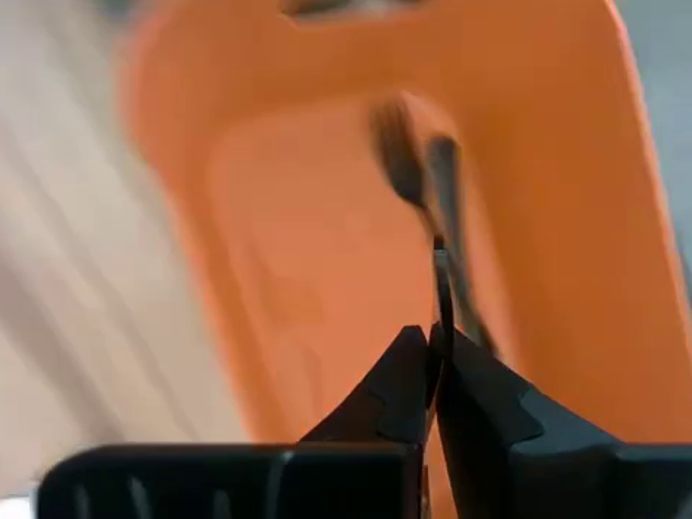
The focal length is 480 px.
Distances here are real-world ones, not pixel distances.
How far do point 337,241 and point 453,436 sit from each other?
0.20 meters

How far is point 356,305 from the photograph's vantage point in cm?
27.8

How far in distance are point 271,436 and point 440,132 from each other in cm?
20.0

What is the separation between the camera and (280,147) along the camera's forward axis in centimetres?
26.6

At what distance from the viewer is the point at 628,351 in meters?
0.22

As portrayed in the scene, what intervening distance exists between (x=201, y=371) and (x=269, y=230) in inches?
3.25

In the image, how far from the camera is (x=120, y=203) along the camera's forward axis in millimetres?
248

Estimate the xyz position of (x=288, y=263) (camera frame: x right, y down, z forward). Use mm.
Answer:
(-31, 2, 268)

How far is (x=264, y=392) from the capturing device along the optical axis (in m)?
0.26

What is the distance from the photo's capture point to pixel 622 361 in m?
0.22

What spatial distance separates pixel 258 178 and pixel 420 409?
0.22m

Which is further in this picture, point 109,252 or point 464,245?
point 464,245

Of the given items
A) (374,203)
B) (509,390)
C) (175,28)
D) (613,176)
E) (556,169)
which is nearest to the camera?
(509,390)

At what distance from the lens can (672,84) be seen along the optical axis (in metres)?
1.44

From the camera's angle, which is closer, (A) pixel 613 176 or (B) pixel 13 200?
(A) pixel 613 176

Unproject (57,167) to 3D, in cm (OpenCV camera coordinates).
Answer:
(-13.8, -4.4, 24.1)

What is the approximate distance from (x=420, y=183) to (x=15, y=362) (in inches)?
8.92

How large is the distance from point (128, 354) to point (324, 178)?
0.14m

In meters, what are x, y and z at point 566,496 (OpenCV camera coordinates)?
(0.020, 0.022, 0.041)

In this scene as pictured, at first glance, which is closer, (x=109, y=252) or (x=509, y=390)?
(x=509, y=390)

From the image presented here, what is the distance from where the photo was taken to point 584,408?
0.25 metres

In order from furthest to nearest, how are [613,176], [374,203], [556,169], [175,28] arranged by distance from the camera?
[374,203], [556,169], [613,176], [175,28]

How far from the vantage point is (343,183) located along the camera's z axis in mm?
275
